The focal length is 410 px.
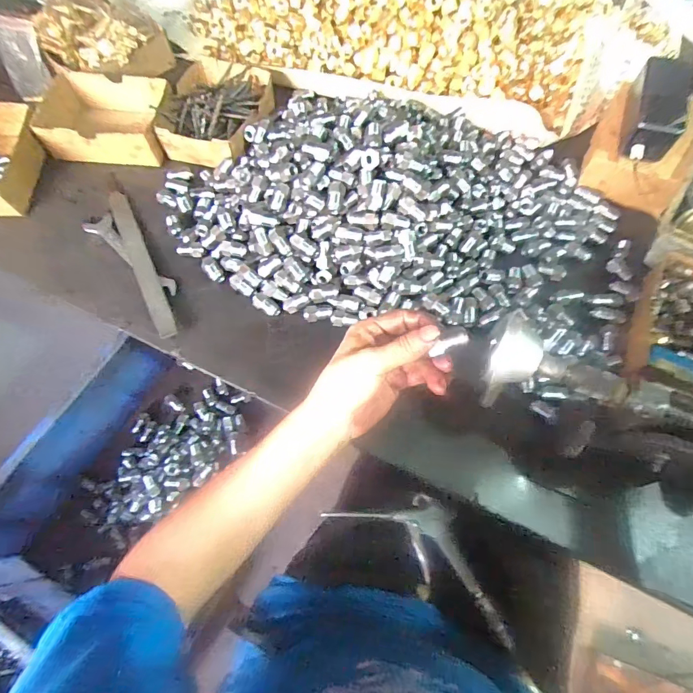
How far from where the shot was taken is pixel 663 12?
752 millimetres

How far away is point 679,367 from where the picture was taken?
44.7 centimetres

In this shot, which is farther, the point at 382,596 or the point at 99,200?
the point at 99,200

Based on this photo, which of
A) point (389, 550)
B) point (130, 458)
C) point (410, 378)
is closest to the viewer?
point (410, 378)

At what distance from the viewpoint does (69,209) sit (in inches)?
22.27

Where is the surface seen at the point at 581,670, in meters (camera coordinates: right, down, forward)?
(0.496, 0.685, 0.857)

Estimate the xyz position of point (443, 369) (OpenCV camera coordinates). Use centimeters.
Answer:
(7.6, 1.8, 31.9)

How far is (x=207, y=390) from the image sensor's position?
27.58 inches

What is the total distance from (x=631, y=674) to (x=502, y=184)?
1029 mm

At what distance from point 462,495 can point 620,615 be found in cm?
79.5

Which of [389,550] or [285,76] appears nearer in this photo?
[389,550]

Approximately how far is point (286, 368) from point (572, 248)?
399 millimetres

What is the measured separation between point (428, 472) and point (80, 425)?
502 millimetres

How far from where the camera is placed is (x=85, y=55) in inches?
25.57

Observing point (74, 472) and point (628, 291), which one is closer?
point (628, 291)

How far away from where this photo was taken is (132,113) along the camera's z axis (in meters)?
0.65

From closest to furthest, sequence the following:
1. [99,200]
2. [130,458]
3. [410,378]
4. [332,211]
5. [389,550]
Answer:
[410,378] < [332,211] < [389,550] < [99,200] < [130,458]

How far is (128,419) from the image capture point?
2.184 feet

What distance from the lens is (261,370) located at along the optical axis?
0.49m

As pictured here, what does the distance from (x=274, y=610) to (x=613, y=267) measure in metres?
0.59

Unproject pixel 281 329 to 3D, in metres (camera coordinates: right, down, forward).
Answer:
(-0.080, -0.021, 0.494)

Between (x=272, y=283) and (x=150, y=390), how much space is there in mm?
336

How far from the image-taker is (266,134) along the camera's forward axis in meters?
0.56
